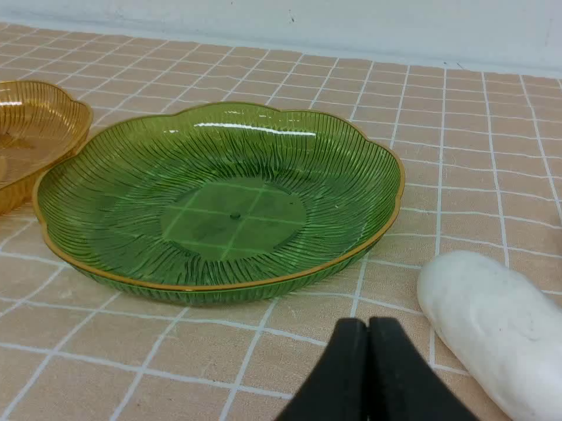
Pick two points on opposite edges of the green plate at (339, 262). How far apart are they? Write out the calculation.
Real size ~ 23.9 cm
Edges: (41, 224), (404, 181)
Size in the image = sqrt((404 - 41)**2 + (224 - 181)**2) = 366 px
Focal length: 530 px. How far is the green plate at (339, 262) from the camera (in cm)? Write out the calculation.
Depth = focal length * real size / size in the image = 530 * 23.9 / 366 = 34.6 cm
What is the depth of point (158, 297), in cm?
30.6
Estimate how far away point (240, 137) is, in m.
0.467
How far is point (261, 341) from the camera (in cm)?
30.1
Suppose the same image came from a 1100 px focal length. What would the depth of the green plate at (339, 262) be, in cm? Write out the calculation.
Depth = focal length * real size / size in the image = 1100 * 23.9 / 366 = 71.8 cm
